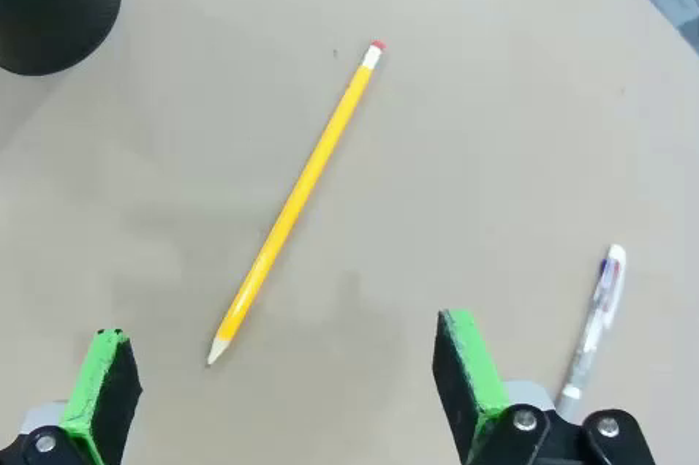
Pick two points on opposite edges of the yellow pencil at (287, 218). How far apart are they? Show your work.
Real size ≈ 18.4 cm
Edges: (209, 364), (381, 43)
Size in pixels = √((381 - 209)² + (364 - 43)²) = 364 px
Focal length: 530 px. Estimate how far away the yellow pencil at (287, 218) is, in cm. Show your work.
Depth = focal length × real size / size in pixels = 530 × 18.4 / 364 = 26.8 cm
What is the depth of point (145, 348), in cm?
23.9
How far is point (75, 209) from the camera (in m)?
0.24
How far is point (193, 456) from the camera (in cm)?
23.8
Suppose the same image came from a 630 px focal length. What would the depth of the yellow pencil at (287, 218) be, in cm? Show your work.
Depth = focal length × real size / size in pixels = 630 × 18.4 / 364 = 31.8 cm
